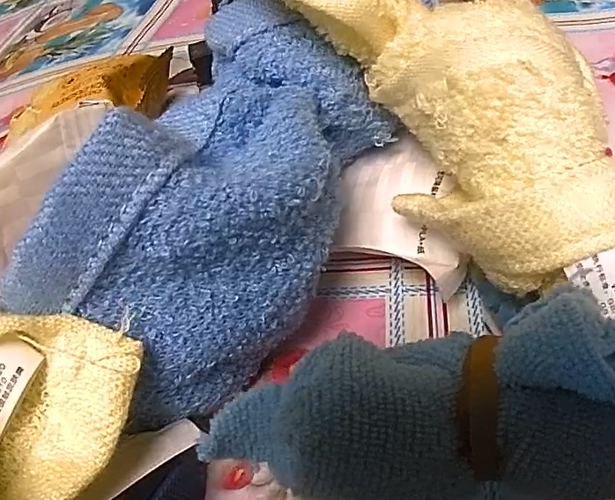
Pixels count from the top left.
Report the depth value at the pale yellow towel at (540, 138). Give it in millimetres. Answer "unknown" if you can't see it.
101

Where in the image can you see the banded dark blue towel roll? Answer "unknown" if you can't see it.
(452, 412)

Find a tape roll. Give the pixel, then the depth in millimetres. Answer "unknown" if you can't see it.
unknown

